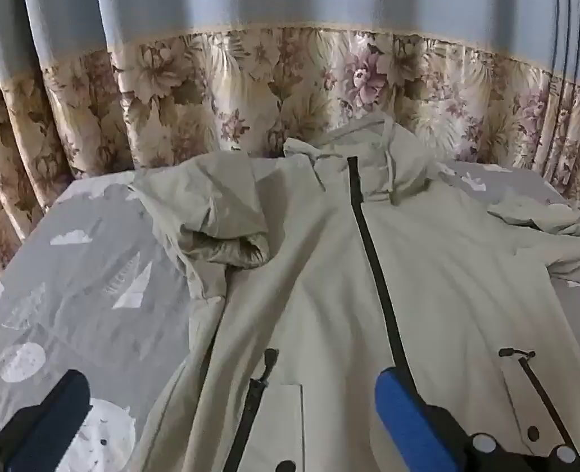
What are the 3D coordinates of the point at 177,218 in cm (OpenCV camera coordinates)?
(-10.8, -1.8, 32.4)

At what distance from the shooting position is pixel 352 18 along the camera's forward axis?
54.3 cm

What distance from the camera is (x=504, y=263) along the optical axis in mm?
378

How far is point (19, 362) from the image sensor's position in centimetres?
26.7

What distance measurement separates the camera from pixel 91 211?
50.2cm

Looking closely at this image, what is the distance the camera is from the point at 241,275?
358 mm

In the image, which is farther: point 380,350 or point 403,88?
point 403,88

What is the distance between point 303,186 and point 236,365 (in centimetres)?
28.5

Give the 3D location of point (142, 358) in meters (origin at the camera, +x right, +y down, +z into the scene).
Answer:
(-0.137, 0.115, 0.289)

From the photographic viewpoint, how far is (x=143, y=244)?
1.402 feet

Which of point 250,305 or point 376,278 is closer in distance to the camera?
point 250,305

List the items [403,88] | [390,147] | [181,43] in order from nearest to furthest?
[390,147] → [181,43] → [403,88]

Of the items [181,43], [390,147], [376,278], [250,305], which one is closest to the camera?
[250,305]

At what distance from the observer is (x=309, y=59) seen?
634mm

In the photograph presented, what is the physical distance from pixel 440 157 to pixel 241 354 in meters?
0.675

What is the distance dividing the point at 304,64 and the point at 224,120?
0.686 ft

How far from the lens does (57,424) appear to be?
0.219ft

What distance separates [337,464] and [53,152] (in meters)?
0.712

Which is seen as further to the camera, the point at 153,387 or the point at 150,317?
the point at 150,317

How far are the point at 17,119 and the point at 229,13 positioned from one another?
17.14 inches

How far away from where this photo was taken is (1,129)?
1.661 ft

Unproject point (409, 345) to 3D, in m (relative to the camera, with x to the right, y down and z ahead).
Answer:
(0.115, 0.098, 0.298)

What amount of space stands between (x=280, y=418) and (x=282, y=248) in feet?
0.657
